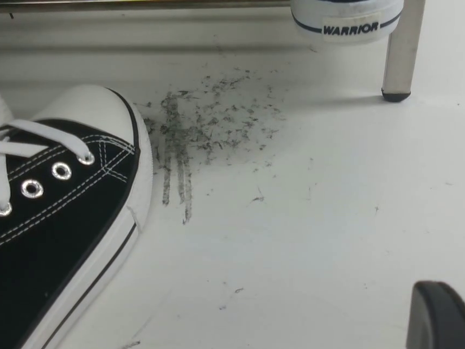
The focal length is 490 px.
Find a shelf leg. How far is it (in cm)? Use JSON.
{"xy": [401, 49], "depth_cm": 34.5}
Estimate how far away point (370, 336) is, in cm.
24.0
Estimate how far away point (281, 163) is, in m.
0.336
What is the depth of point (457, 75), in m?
0.406
